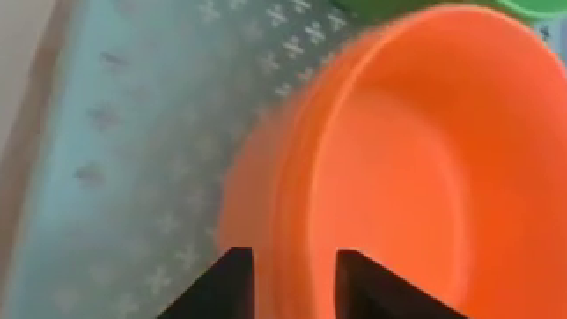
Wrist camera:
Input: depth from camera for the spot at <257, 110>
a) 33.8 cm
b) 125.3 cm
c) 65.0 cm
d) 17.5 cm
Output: d)
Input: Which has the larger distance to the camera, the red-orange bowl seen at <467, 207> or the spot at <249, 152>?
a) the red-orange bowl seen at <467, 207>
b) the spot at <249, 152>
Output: a)
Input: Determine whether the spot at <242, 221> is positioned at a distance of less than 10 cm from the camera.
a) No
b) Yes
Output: a)
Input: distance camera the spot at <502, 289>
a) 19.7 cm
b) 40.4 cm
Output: a)
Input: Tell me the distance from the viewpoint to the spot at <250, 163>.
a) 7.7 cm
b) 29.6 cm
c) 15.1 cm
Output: c)
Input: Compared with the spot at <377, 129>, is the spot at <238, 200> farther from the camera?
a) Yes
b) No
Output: b)
